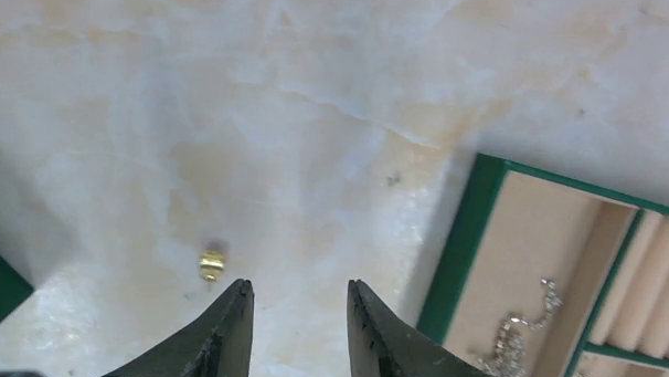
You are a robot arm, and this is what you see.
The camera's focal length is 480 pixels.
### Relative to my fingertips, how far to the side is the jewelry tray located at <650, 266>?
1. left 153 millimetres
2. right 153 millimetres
2. right 153 millimetres

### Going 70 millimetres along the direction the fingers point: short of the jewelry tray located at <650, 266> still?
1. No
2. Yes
1. No

